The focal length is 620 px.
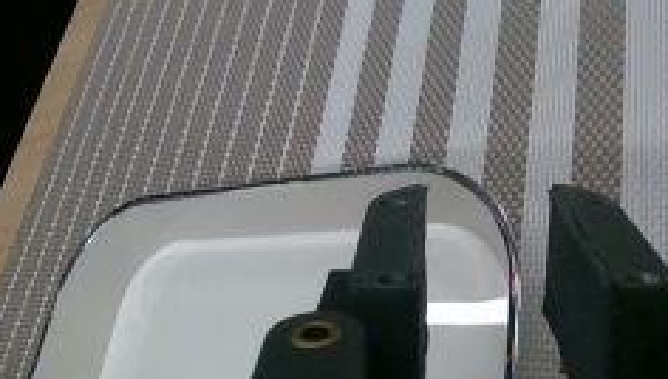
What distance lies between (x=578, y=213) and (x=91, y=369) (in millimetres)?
171

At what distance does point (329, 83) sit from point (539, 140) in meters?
0.08

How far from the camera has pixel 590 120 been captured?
13.9 centimetres

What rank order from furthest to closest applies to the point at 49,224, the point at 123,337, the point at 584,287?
1. the point at 49,224
2. the point at 123,337
3. the point at 584,287

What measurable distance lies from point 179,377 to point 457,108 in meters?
0.11

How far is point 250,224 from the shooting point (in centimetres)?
19.1

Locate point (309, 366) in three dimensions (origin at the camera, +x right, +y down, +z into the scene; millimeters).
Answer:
(-2, 18, 65)

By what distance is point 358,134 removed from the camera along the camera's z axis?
18.2cm

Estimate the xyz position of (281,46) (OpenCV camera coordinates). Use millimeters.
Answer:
(-17, -50, 220)

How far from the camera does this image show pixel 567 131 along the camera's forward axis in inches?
5.56

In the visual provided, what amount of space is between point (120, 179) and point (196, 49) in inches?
2.26

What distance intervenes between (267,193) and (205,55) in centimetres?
8.6

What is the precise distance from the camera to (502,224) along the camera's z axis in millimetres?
137

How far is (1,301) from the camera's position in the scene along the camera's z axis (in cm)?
26.0

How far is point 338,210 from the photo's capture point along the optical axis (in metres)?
0.17

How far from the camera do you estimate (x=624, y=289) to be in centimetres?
6.5

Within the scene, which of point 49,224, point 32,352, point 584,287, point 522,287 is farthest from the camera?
point 49,224

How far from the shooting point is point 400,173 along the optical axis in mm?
159

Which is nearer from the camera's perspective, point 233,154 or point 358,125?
point 358,125

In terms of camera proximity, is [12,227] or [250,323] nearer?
[250,323]

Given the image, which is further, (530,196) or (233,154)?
(233,154)

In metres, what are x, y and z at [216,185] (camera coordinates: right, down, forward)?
(-0.037, -0.001, 0.210)

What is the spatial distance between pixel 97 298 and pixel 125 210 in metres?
0.03
